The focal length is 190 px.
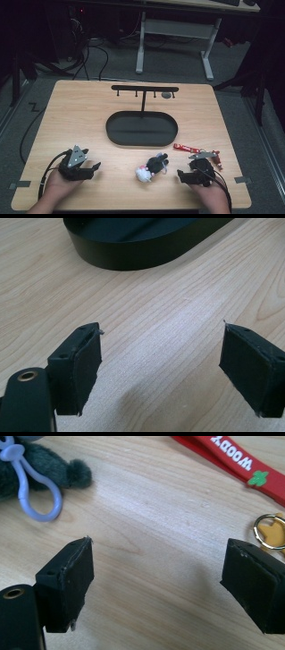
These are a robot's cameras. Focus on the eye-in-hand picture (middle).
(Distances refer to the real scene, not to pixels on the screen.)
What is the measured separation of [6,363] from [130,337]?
9.6 centimetres

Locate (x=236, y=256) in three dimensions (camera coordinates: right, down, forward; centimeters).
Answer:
(9.0, -6.6, 18.5)

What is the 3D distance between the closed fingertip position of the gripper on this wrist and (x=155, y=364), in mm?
27

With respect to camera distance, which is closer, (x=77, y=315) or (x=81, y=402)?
(x=81, y=402)

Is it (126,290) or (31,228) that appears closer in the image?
(126,290)

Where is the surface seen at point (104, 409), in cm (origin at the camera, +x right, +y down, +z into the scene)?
(-2.4, 5.2, 12.0)

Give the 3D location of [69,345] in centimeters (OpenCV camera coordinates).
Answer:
(-2.9, 0.8, 7.6)

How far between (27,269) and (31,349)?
107 mm

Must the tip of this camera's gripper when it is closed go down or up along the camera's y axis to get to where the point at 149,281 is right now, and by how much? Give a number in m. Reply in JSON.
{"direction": "up", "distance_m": 0.048}

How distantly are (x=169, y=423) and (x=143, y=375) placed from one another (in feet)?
0.108

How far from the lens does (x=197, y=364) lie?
129mm

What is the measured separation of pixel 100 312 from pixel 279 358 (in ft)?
0.430

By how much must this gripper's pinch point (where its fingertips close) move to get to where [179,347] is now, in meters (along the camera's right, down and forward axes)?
(0.017, 0.009, 0.024)

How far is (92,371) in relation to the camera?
0.087m

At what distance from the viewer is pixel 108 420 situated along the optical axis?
0.379 ft

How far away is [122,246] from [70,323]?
8.1 centimetres

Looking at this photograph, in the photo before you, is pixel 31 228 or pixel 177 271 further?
pixel 31 228

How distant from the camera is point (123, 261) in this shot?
18.3cm

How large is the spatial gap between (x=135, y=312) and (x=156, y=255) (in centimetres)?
6.1

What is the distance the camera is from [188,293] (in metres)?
0.165

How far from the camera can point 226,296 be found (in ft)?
0.520

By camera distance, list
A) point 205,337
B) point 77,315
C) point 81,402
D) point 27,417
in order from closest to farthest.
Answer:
point 27,417, point 81,402, point 205,337, point 77,315

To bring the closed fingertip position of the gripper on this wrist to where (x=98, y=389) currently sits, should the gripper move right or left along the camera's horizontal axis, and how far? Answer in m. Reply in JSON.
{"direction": "left", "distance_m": 0.039}

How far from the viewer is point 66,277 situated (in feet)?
0.644

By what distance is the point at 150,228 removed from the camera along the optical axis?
0.227 metres

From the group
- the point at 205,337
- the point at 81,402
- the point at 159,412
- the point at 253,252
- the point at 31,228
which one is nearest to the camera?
the point at 81,402

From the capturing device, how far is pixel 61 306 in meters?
0.174
